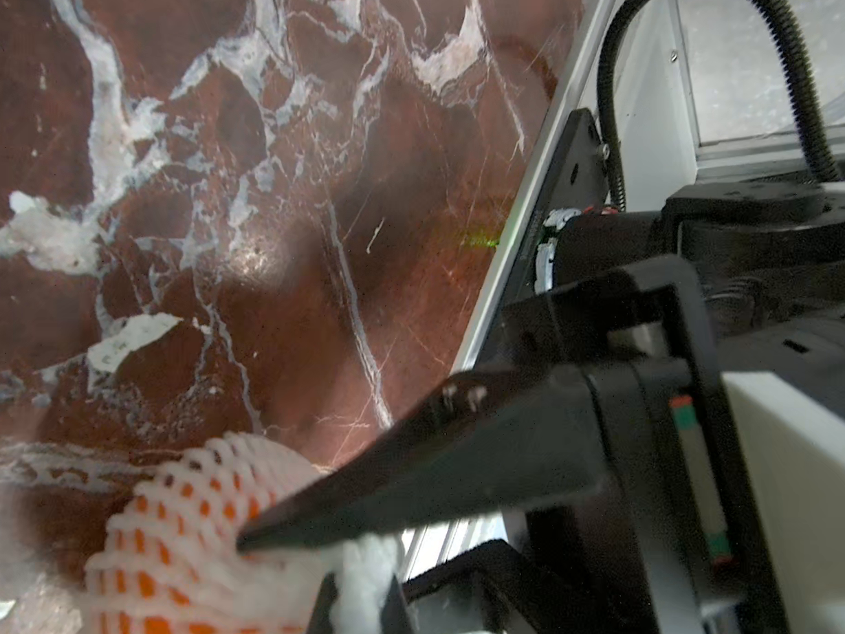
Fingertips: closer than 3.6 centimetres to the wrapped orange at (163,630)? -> no
